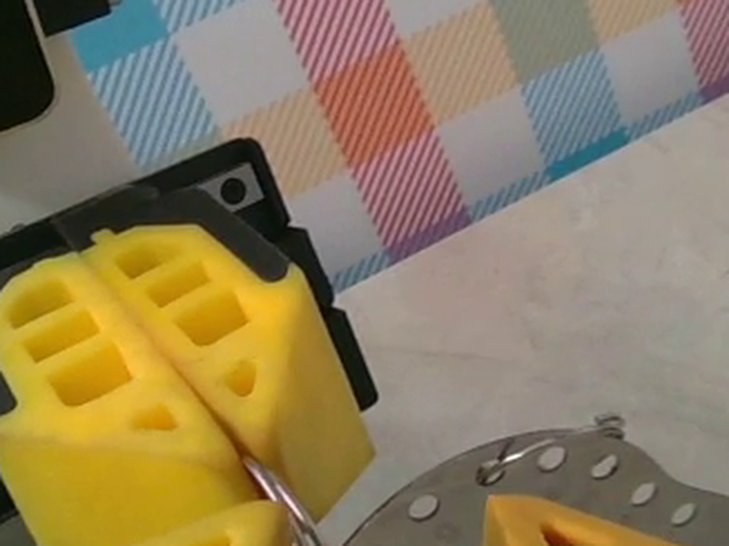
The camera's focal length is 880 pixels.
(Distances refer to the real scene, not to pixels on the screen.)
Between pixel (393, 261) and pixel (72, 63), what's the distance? About 671 millimetres
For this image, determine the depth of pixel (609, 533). About 80 millimetres
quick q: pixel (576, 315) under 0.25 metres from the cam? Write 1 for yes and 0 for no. 0
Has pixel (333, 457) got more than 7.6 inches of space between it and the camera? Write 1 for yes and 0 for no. 0
